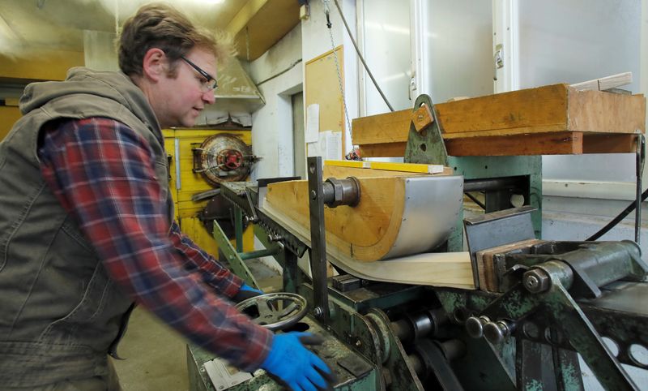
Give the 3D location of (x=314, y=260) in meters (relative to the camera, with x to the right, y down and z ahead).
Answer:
(-0.02, 0.16, 0.92)

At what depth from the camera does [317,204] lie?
87 cm

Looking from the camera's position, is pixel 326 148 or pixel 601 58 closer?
pixel 601 58

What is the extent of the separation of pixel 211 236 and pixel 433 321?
3754 millimetres

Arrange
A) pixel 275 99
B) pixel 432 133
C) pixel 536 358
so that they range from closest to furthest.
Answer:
pixel 536 358, pixel 432 133, pixel 275 99

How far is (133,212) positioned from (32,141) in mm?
208

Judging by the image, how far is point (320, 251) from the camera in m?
0.90

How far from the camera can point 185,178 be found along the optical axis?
419 centimetres

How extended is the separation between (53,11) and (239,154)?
2144 millimetres

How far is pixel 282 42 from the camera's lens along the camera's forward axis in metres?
3.75

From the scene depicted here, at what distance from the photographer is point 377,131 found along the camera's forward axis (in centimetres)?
124

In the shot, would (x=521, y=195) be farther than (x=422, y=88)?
No

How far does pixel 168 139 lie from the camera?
4.09 metres

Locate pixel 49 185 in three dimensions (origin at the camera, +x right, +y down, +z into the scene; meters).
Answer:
(-0.48, -0.02, 0.63)

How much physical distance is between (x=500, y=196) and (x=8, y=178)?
1.30m

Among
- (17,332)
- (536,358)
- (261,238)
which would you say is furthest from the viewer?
(261,238)

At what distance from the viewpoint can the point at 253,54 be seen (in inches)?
169

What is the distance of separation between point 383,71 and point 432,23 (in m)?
0.53

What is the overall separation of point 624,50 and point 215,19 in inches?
134

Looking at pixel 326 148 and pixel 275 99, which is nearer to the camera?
pixel 326 148

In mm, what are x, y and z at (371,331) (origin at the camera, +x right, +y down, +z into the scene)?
(107, 307, 827)

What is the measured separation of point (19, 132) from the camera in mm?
628

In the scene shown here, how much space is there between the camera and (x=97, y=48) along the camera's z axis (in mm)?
3971
